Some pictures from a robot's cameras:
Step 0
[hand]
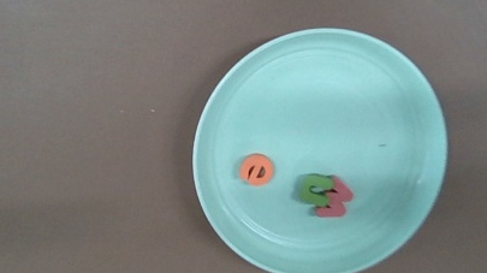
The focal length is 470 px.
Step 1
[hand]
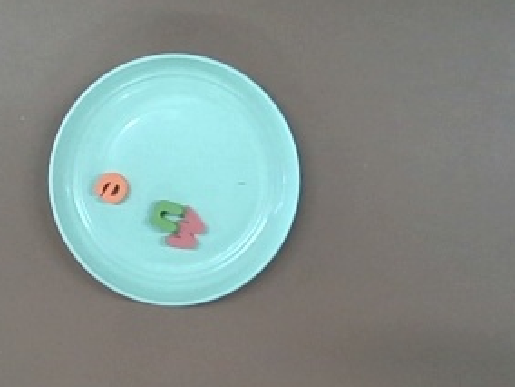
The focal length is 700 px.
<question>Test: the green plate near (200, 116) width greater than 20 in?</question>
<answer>nope</answer>
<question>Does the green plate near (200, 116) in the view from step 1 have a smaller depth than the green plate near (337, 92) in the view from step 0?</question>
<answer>nope</answer>
